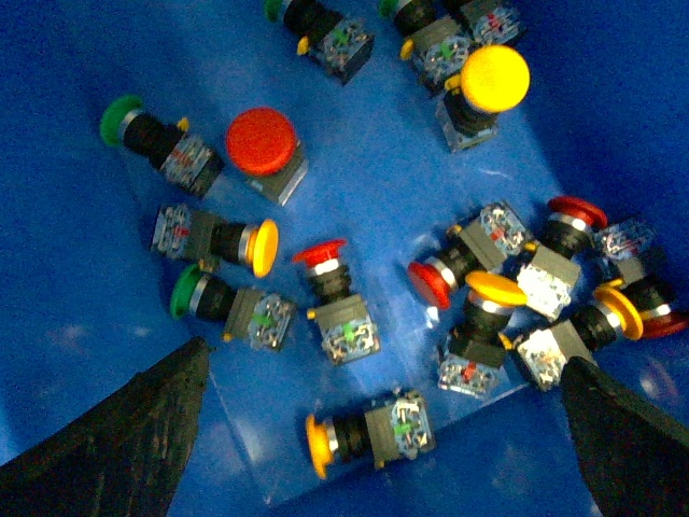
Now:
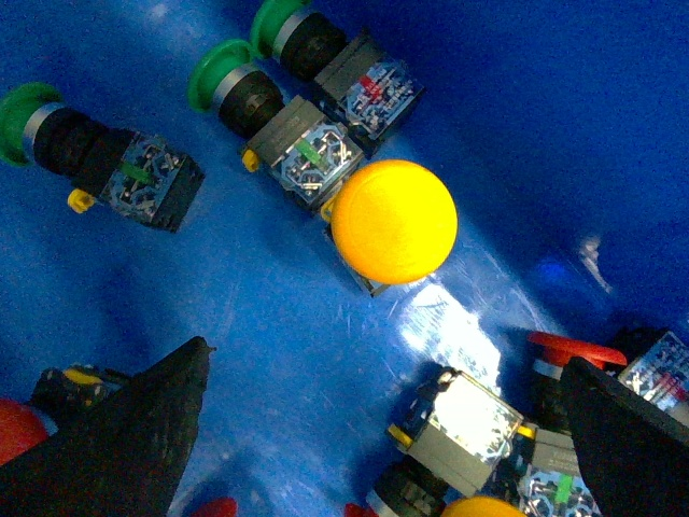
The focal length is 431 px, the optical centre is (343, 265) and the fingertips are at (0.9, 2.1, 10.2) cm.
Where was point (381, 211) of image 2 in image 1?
[487, 70]
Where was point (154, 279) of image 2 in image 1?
[321, 109]
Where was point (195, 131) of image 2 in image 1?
[372, 28]
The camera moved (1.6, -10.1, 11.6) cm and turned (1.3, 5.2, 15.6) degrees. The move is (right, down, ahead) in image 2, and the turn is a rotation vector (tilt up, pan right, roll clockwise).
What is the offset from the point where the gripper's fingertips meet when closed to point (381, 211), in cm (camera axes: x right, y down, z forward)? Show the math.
Same point in image 1: (487, 70)
Lens distortion: small
With the camera's turn undone = (487, 70) rotated by (-1.3, -5.2, -15.6) degrees = (390, 60)
Shift in y = 60 - 211 = -151 px
Pixels from centre = 60 - 265 = -205 px
Depth = (focal length * move down - pixels from centre * move ahead) / shift = (431 * (-10.1) - (-205) * 11.6) / (-151) = (-4353.1 - (-2378)) / (-151) = -1975.1 / (-151) = 13.1 cm
Right of the camera = (x - centre x) * depth / focal length = (381 - 343) * 13.1 / 431 = 1.2 cm
Down from the camera = (y - centre y) * depth / focal length = (211 - 265) * 13.1 / 431 = -1.6 cm
From the fingertips = (right, down, depth) - fingertips = (1.2, -1.6, 13.1) - (0.9, 2.1, 10.2) = (0.3, -3.7, 2.9) cm
Would closing now pinch that exact spot? no
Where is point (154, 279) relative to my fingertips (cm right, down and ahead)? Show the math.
Same point in image 1: (321, 109)
Lens distortion: small
With the camera's turn undone = (321, 109) rotated by (-1.3, -5.2, -15.6) degrees = (242, 135)
Shift in y = 135 - 279 = -144 px
Pixels from centre = 135 - 265 = -130 px
Depth = (focal length * move down - pixels from centre * move ahead) / shift = (431 * (-10.1) - (-130) * 11.6) / (-144) = (-4353.1 - (-1508)) / (-144) = -2845.1 / (-144) = 19.8 cm
Right of the camera = (x - centre x) * depth / focal length = (154 - 343) * 19.8 / 431 = -8.7 cm
Down from the camera = (y - centre y) * depth / focal length = (279 - 265) * 19.8 / 431 = 0.6 cm
From the fingertips = (right, down, depth) - fingertips = (-8.7, 0.6, 19.8) - (0.9, 2.1, 10.2) = (-9.6, -1.5, 9.6) cm
Would closing now pinch that exact spot? no
